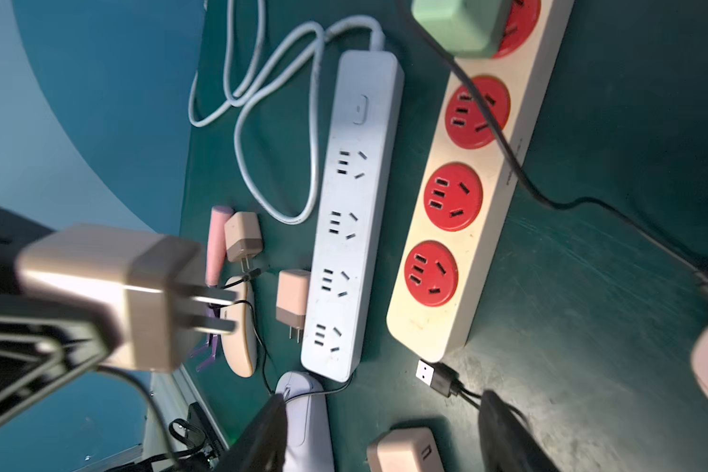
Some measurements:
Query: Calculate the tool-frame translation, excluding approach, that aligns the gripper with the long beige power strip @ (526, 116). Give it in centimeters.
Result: The alignment correction needed for the long beige power strip @ (526, 116) in the gripper's frame is 7.1 cm to the right and 6.6 cm up.
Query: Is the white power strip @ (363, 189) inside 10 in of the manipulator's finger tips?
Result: Yes
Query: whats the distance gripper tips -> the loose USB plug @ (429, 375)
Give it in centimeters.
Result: 13.1 cm from the fingertips.
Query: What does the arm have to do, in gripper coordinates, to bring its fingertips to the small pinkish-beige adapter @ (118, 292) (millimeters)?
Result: Shift 76 mm to the left, 36 mm up and 9 mm forward.
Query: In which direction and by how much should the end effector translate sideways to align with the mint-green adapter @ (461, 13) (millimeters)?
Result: 31 mm to the right.
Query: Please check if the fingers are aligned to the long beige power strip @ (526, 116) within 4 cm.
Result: No
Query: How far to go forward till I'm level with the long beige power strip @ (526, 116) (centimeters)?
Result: Estimated 10.8 cm.
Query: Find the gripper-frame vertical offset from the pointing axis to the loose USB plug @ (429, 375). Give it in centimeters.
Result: For the arm to point straight at the loose USB plug @ (429, 375), its up/down shift in gripper coordinates is 8.8 cm down.
